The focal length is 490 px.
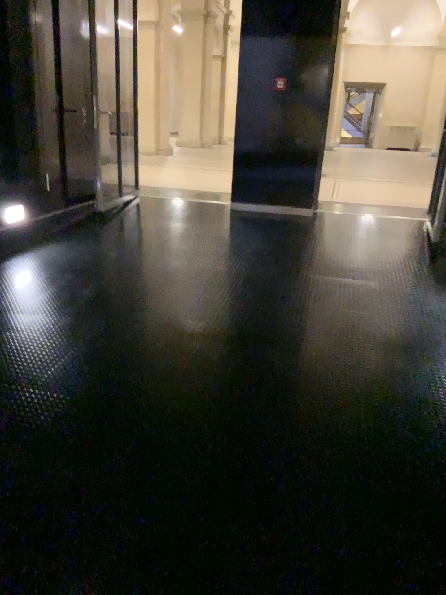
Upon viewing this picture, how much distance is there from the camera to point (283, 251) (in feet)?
15.4

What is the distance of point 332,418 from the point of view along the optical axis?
2.37 m

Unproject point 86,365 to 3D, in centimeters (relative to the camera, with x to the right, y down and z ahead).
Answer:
(-75, 41, 273)

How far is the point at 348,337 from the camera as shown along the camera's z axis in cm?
315

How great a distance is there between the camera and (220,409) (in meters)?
2.42

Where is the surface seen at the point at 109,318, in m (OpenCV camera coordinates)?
(-0.74, 0.18, 3.26)

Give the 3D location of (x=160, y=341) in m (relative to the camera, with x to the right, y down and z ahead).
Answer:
(-0.38, 0.31, 3.02)

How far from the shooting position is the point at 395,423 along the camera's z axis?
2.35 metres

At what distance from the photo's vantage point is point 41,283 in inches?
151

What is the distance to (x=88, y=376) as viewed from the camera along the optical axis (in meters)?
2.62

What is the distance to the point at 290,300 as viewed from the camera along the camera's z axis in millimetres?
3652

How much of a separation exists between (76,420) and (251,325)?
1349 mm

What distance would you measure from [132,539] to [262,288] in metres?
2.39

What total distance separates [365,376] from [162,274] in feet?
6.36

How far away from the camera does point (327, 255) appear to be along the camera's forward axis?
4668 mm
